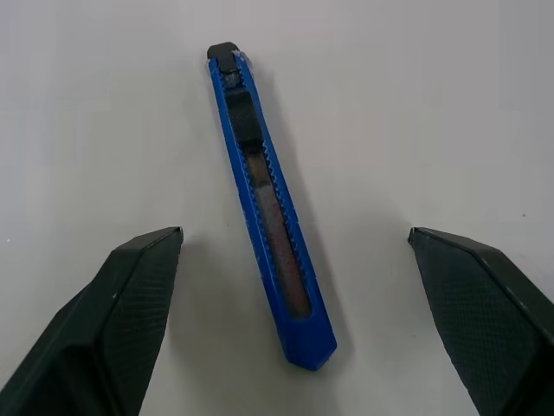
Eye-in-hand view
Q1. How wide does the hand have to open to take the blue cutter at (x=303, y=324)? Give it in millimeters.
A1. 15 mm

